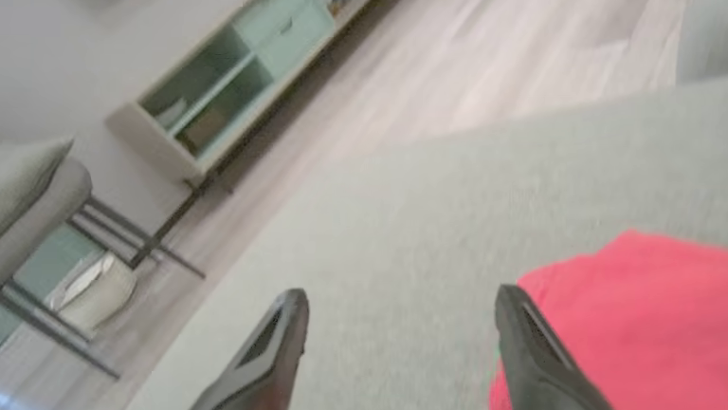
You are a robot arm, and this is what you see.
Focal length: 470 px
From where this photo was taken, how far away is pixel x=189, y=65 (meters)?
2.088 m

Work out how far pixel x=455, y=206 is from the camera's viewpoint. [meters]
0.331 m

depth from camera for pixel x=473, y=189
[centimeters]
33.4 cm

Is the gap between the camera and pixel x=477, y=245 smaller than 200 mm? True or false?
false

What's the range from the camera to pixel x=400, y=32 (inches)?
88.3 in

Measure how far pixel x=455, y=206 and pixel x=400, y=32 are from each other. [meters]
2.068 m

